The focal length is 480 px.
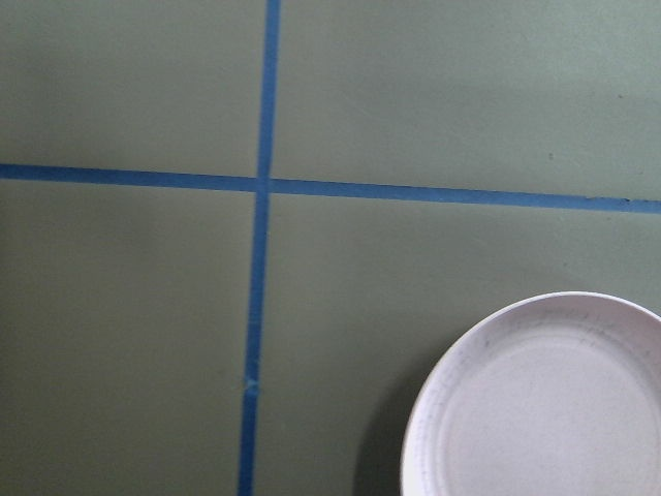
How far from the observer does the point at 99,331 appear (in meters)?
0.317

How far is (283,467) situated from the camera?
1.062 ft

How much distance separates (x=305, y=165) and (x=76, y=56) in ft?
0.557

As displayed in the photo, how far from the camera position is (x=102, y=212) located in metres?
0.320

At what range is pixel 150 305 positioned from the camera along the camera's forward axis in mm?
320

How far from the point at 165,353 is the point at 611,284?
1.055 feet

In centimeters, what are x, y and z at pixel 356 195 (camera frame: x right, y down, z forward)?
(1.8, -3.9, 33.7)

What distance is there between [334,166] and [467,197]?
3.86 inches

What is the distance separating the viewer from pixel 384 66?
13.48 inches

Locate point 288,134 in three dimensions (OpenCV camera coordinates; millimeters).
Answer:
(-29, -81, 334)

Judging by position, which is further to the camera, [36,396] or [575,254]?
[575,254]

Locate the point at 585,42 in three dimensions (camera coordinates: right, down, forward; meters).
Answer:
(0.190, -0.155, 0.358)

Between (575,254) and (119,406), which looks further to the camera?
(575,254)

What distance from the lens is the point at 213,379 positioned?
322 millimetres

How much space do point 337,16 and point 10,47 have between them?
22.2cm

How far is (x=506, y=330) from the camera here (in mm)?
334

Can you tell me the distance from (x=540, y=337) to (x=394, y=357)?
0.105 meters

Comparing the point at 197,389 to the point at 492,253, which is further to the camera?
the point at 492,253

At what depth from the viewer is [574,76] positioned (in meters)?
0.356

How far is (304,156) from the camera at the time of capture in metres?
0.334

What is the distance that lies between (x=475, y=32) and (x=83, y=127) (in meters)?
0.283
